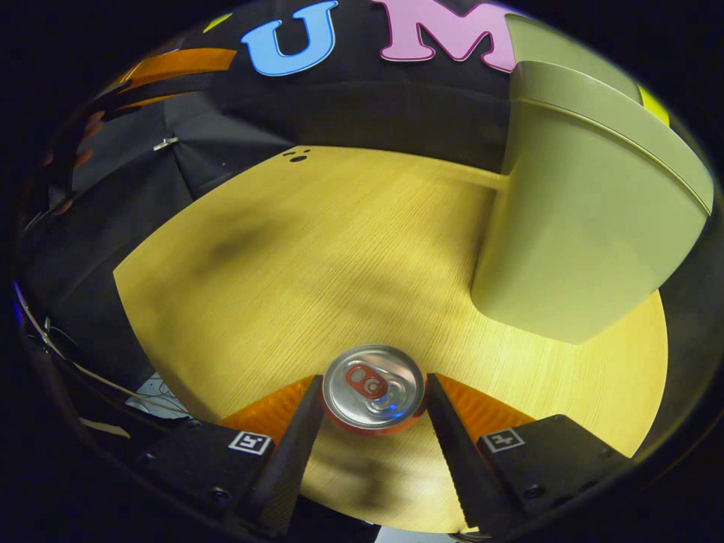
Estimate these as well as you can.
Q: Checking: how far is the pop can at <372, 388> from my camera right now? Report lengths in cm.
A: 11.4 centimetres.
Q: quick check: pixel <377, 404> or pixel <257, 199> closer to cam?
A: Pixel <377, 404>.
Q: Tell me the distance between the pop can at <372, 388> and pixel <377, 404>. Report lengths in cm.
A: 1.1 centimetres.
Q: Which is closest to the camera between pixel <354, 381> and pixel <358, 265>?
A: Pixel <354, 381>.
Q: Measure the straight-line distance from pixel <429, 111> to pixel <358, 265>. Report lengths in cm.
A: 44.0 centimetres.
